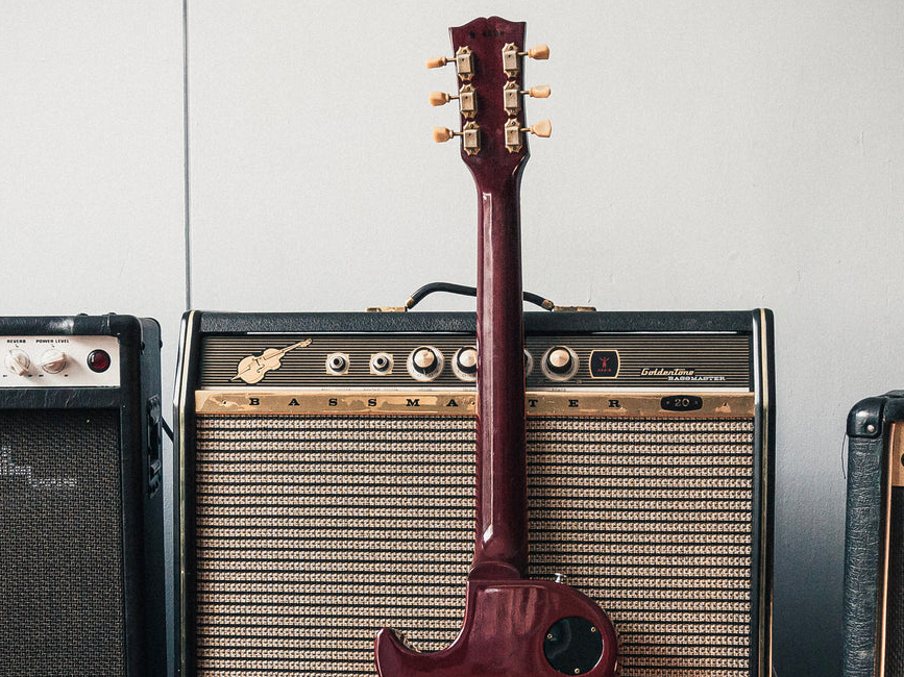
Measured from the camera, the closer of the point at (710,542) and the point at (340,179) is the point at (710,542).
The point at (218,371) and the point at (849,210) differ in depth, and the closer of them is the point at (218,371).
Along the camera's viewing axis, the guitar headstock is 5.2 feet out.
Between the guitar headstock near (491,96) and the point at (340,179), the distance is 1.4 feet.
